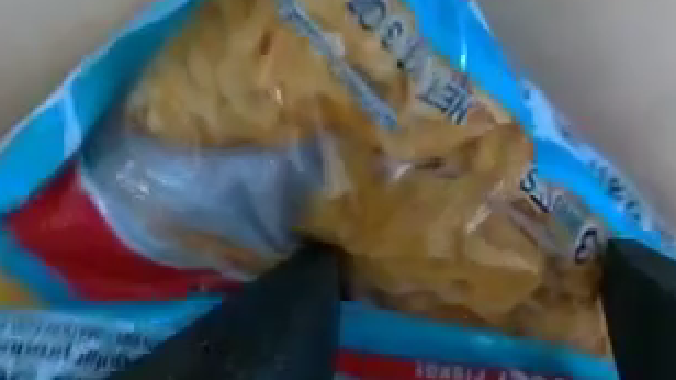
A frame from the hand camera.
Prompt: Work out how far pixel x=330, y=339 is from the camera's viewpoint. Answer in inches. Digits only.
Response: 3.8

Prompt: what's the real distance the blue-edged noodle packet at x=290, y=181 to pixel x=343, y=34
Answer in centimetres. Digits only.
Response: 2.3

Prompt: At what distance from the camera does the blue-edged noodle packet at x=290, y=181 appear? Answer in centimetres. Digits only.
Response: 10.6

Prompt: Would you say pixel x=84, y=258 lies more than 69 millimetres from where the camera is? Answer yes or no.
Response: yes

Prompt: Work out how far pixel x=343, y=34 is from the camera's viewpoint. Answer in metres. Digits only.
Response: 0.097

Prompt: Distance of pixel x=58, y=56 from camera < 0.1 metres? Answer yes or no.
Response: no

